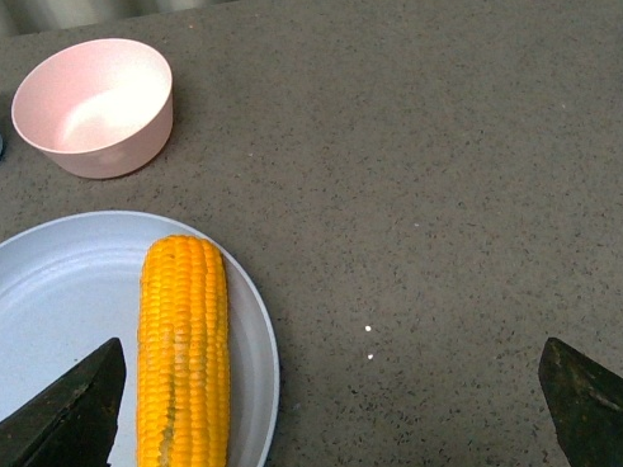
**Question:** Point (360, 405) and point (156, 60): which of them is farther from the lens?
[A] point (360, 405)
[B] point (156, 60)
**Answer:** B

**Question:** Where along the depth axis is point (354, 75), counting from the camera?
[A] 43.8 cm
[B] 96.2 cm
**Answer:** A

**Question:** So how far away from us is point (456, 443) in this picture?
[A] 27.1 cm
[B] 18.7 cm
[C] 12.8 cm
**Answer:** A

**Question:** From the viewpoint of this shot, is point (223, 230) under 15 cm away?
[A] Yes
[B] No
**Answer:** B

**Question:** How far away does point (343, 196) sit from the point where this was shot?
[A] 165.3 cm
[B] 77.5 cm
[C] 353.0 cm
[D] 36.3 cm
**Answer:** D

**Question:** is point (62, 321) further away than 20 cm from cam
[A] Yes
[B] No
**Answer:** A

